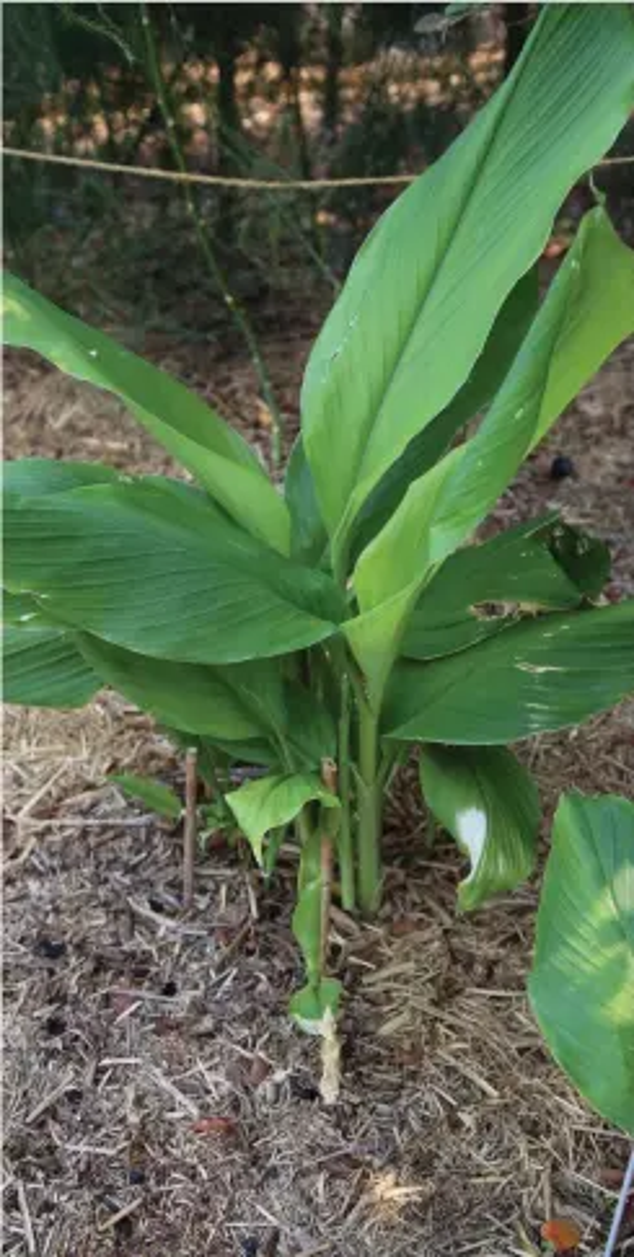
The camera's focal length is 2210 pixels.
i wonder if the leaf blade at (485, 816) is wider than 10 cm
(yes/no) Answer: No
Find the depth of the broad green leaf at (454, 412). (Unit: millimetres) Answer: Roughly 1791 mm from the viewpoint.
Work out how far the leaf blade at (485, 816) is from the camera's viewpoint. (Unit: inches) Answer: Somewhere near 66.6 in.
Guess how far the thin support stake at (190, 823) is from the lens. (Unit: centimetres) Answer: It's about 186.9 cm away.
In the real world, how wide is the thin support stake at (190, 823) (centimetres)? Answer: That'd be about 0.9 cm.
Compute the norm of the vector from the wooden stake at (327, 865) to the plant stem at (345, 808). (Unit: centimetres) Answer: I'd say 10.4 cm.
